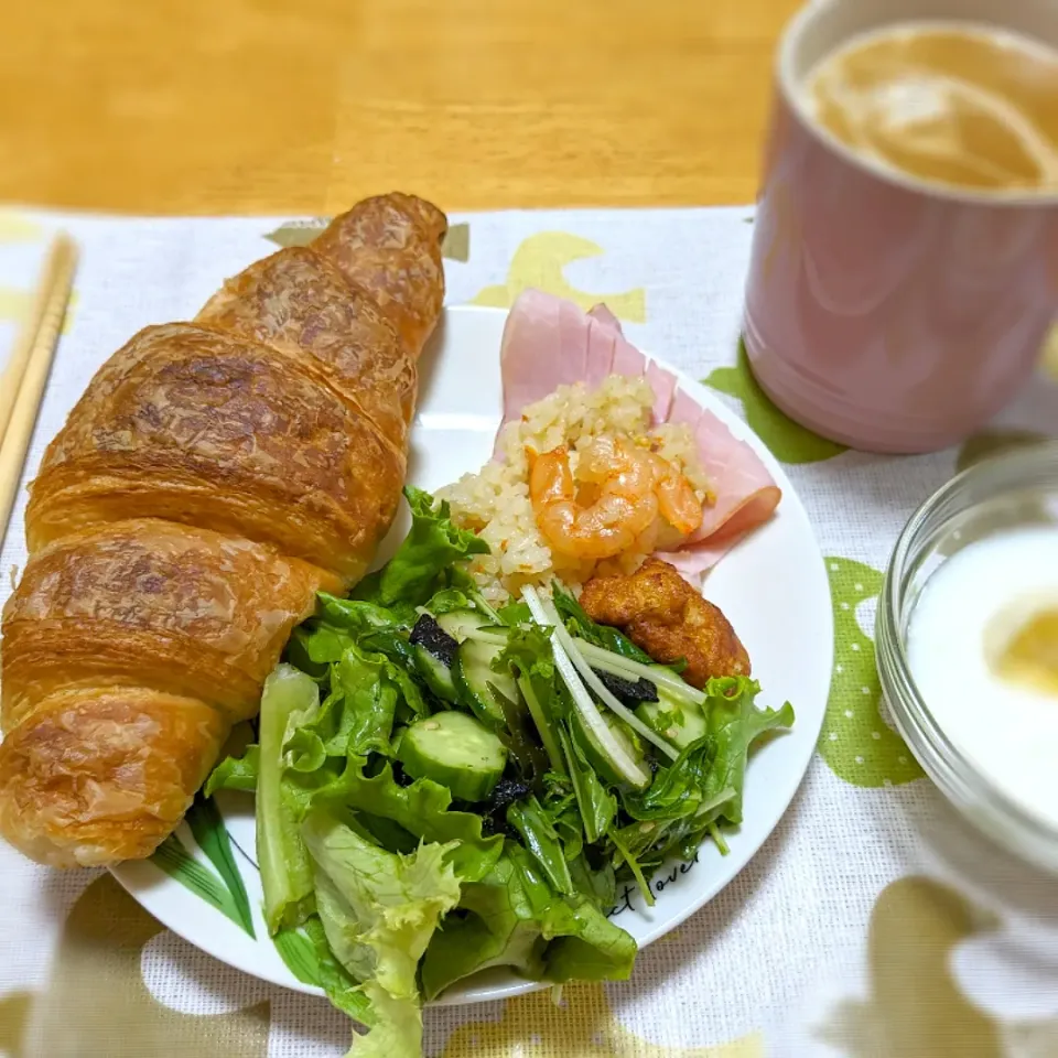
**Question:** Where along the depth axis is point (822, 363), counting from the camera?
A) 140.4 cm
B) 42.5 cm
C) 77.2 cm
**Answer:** B

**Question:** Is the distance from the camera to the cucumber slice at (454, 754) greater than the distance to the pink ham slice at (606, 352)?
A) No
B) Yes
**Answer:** A

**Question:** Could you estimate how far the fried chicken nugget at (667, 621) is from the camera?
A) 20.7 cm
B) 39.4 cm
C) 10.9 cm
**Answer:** B

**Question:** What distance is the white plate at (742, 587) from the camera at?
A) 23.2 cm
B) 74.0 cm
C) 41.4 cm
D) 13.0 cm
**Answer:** C

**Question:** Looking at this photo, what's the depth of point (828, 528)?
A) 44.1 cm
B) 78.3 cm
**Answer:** A

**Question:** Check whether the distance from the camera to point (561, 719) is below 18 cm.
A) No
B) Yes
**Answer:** A

